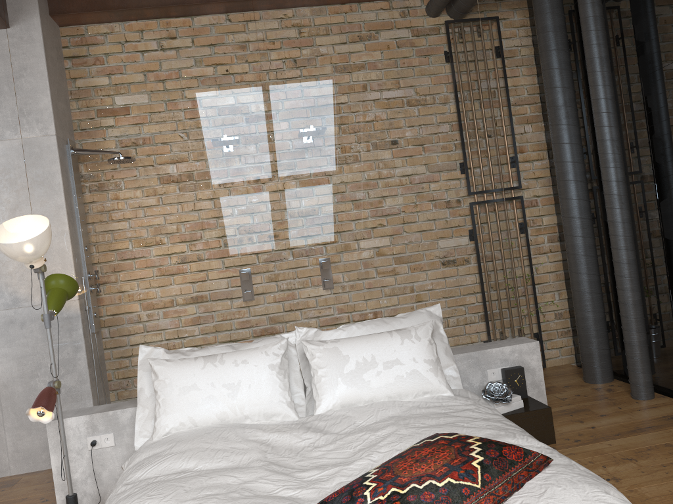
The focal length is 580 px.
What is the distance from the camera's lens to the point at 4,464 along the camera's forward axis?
3881 millimetres

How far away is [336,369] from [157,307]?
118 cm

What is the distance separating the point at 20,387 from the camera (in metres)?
3.90

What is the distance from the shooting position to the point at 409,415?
2.62 m

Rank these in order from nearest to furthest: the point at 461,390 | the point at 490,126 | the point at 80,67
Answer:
1. the point at 461,390
2. the point at 80,67
3. the point at 490,126

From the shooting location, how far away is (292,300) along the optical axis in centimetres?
351

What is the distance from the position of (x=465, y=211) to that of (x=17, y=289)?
3.00 m

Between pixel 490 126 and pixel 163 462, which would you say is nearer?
pixel 163 462

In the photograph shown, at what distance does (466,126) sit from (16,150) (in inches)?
117

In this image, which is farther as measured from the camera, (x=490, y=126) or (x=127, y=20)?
(x=490, y=126)

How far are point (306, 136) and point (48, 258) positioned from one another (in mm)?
1651

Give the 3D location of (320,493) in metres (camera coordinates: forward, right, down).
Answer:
(2.01, -0.06, 0.83)

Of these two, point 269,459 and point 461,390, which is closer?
point 269,459

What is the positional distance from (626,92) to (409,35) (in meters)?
1.46

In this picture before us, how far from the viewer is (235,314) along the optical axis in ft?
11.4

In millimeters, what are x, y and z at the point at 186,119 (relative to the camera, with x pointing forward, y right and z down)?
(3447, -888, -783)

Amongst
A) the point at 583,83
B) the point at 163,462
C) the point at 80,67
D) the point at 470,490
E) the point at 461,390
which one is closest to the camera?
the point at 470,490

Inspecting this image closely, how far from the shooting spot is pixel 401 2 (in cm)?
362

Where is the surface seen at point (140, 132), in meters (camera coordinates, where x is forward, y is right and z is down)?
(3.41, -1.15, -0.70)

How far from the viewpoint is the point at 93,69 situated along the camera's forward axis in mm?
3385

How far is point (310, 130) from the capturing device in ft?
11.6

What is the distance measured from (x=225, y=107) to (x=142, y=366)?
61.5 inches

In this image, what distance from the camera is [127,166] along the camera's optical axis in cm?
340
